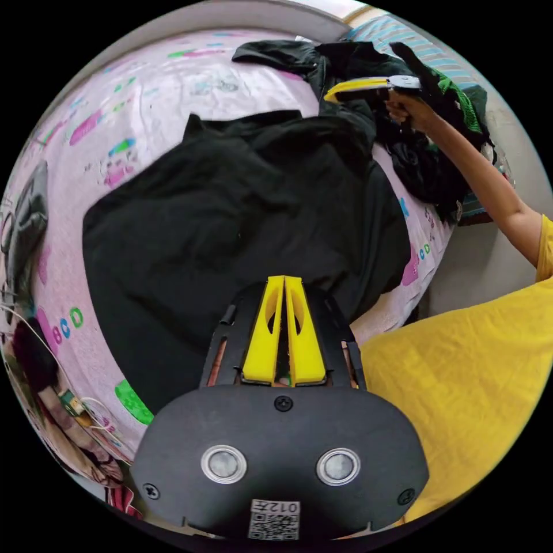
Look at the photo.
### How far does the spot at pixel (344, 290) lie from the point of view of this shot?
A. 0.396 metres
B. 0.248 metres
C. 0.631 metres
B

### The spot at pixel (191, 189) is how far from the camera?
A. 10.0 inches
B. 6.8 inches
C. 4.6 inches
B

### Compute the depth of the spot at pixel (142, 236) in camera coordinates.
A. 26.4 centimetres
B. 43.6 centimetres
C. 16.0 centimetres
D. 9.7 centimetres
C

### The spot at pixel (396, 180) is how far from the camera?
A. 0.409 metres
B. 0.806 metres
A

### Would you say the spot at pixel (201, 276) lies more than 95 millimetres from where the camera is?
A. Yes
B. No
A

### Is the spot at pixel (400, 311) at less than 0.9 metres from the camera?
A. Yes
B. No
A

